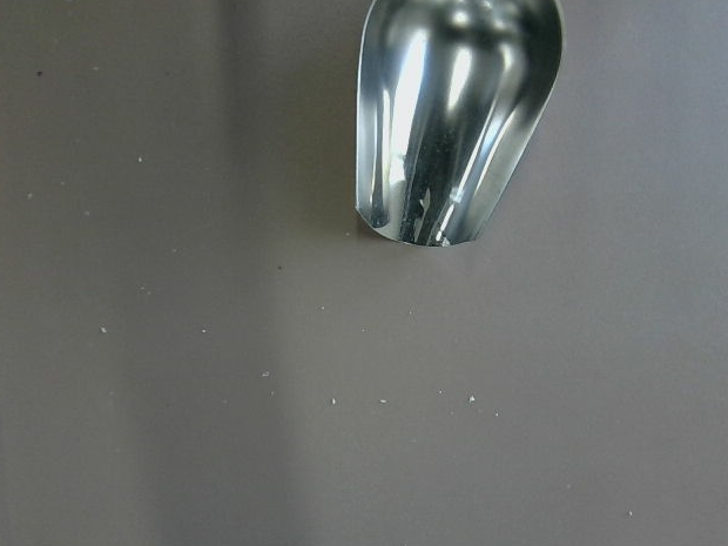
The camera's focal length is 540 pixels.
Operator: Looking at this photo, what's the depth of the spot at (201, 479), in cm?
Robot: 32 centimeters
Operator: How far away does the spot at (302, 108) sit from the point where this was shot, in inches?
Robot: 12 inches
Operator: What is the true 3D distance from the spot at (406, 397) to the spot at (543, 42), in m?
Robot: 0.20 meters
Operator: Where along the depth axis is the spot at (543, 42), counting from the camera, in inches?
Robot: 10 inches
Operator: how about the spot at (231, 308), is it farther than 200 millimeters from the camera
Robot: yes
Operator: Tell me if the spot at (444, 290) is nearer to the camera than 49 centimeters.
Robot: yes
